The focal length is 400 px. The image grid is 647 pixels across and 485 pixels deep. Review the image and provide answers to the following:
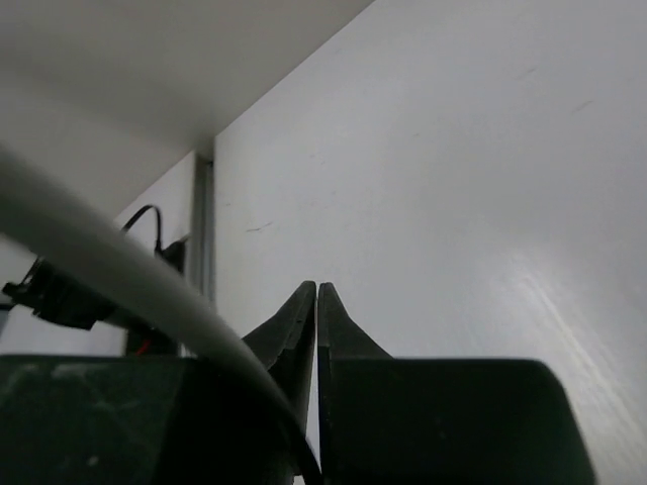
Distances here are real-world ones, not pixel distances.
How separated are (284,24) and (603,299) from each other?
0.52m

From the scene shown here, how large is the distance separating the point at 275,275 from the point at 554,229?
252 millimetres

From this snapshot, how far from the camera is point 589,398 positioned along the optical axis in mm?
204

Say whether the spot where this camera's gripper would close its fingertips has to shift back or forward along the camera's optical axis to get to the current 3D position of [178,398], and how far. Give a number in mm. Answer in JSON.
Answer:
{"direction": "back", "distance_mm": 118}

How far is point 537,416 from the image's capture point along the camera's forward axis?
0.03 meters

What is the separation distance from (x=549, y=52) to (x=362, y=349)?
0.35m

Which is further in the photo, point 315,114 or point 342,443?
point 315,114

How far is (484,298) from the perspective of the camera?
0.26 meters

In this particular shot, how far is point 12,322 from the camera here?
0.81m

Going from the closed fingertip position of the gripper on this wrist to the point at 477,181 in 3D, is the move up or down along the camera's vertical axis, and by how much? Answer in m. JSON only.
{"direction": "up", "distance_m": 0.065}

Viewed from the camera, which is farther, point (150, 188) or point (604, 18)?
point (150, 188)

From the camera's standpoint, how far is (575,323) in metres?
0.23

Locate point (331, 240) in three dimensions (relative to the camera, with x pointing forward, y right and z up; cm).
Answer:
(37.7, -0.1, -0.1)

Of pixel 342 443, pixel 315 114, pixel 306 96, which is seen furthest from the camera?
pixel 306 96

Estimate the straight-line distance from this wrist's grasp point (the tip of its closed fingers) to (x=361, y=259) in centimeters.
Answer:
19.6

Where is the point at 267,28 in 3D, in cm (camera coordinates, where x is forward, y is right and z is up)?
(55.0, -9.1, 29.5)

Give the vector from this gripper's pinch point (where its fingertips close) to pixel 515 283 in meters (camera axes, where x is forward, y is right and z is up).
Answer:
(0.107, 0.124, -0.009)

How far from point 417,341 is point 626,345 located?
120mm

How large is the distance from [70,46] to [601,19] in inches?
23.54

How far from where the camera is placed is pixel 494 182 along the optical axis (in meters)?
0.30

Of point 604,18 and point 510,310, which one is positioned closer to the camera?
point 510,310

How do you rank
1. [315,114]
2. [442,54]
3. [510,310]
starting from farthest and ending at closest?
1. [315,114]
2. [442,54]
3. [510,310]

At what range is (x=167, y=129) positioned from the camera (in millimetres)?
628

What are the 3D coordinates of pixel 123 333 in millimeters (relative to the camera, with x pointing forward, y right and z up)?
(520, -275, -124)

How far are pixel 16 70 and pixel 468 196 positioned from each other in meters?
0.60

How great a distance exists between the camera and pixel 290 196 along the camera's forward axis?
44.9cm

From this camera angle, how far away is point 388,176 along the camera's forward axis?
14.65 inches
